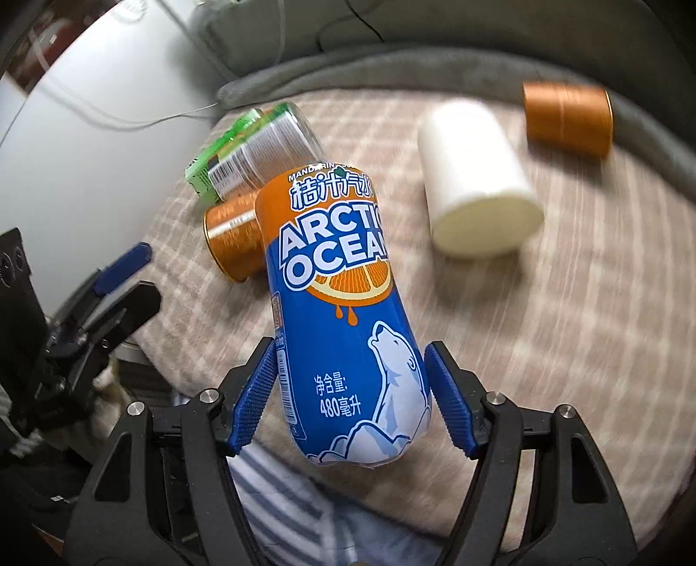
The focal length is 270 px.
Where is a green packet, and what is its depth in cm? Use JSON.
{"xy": [196, 171], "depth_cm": 25.3}
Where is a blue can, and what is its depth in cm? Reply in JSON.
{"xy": [351, 374], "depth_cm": 8.5}
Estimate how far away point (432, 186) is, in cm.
14.7
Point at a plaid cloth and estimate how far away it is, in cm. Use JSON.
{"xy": [557, 346], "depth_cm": 13.2}
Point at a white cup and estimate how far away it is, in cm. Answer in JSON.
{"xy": [484, 207], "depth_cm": 12.4}
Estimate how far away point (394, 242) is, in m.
0.202
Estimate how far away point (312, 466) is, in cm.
15.8
